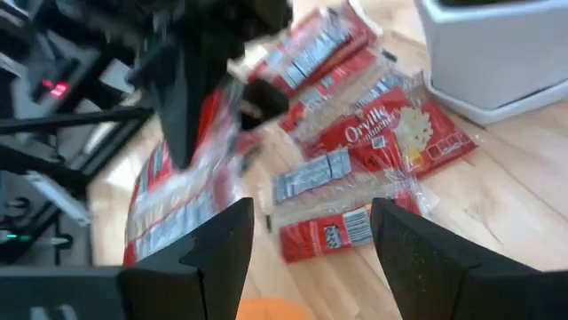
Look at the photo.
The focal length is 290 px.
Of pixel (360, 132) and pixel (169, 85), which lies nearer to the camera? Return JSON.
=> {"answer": "pixel (169, 85)"}
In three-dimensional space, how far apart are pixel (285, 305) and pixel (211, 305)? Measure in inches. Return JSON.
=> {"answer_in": 11.1}
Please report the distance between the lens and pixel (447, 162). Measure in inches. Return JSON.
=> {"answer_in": 11.2}
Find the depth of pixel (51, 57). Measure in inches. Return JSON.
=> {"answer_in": 38.4}
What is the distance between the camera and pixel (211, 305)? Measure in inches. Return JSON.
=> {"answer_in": 2.5}
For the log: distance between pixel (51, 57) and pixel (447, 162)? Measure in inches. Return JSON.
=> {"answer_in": 48.9}
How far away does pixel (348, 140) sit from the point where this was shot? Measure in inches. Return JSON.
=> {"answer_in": 13.3}
